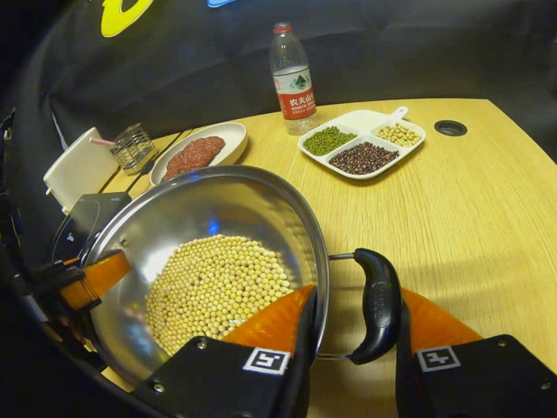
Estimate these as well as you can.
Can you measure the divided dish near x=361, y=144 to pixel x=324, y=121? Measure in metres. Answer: approx. 0.136 metres
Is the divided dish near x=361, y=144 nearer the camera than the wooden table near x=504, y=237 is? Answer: no
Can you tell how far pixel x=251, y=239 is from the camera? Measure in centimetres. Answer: approx. 23.7 centimetres
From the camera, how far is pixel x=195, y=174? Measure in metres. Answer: approx. 0.250 metres
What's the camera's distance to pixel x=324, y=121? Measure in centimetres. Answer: approx. 41.2 centimetres
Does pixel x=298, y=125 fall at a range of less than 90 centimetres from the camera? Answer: yes
